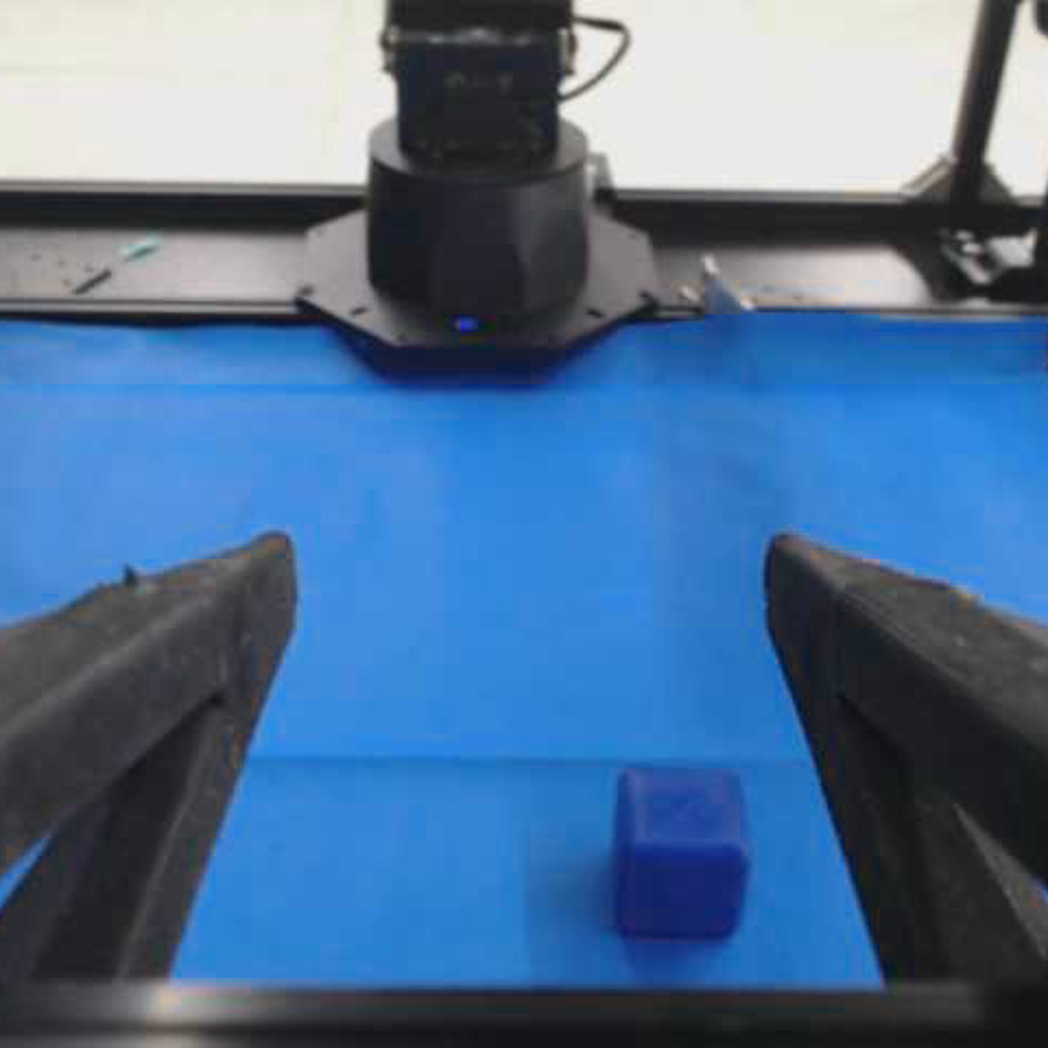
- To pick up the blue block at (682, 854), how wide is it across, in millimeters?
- 39 millimeters
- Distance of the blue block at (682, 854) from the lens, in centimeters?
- 41.4 centimeters
